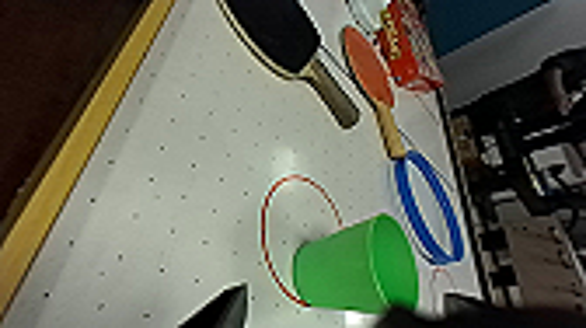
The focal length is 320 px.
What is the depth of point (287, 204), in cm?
30.2
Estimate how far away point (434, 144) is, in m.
0.752
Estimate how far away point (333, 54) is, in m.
0.494
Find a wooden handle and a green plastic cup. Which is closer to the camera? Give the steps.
Wooden handle: pixel (388, 130), depth ≈ 51.9 cm
Green plastic cup: pixel (354, 270), depth ≈ 22.7 cm
Comparison: 22.7 < 51.9
Answer: green plastic cup
